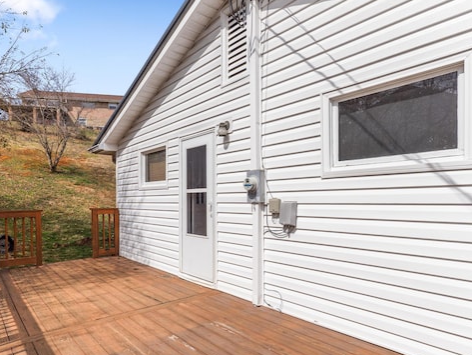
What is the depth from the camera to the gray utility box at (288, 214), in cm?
314.8
